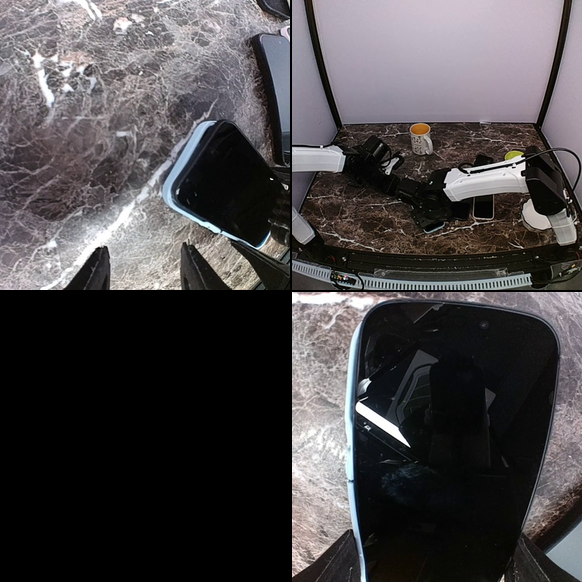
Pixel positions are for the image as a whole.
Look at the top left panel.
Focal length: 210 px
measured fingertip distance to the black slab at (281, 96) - 20.3 cm
